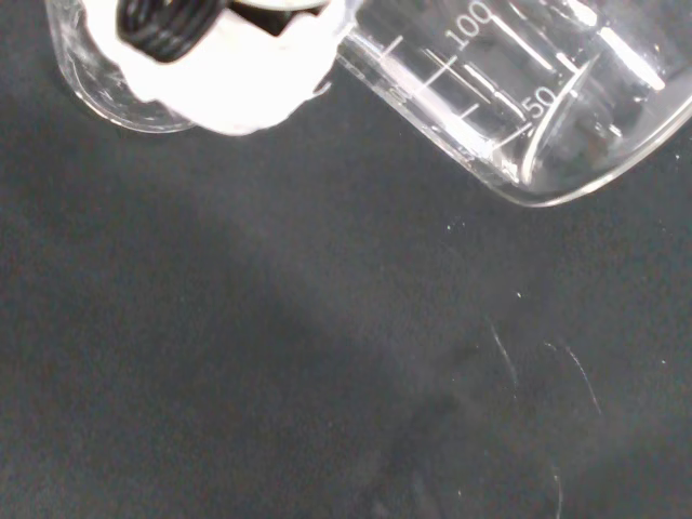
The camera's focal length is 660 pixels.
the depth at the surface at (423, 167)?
The camera sees the surface at (423, 167) at a depth of 27.3 centimeters.
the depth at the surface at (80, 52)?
The camera sees the surface at (80, 52) at a depth of 19.2 centimeters.
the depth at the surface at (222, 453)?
The camera sees the surface at (222, 453) at a depth of 22.5 centimeters.
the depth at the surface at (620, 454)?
The camera sees the surface at (620, 454) at a depth of 28.0 centimeters.
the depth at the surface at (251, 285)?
The camera sees the surface at (251, 285) at a depth of 23.9 centimeters.
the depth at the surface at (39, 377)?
The camera sees the surface at (39, 377) at a depth of 21.0 centimeters.
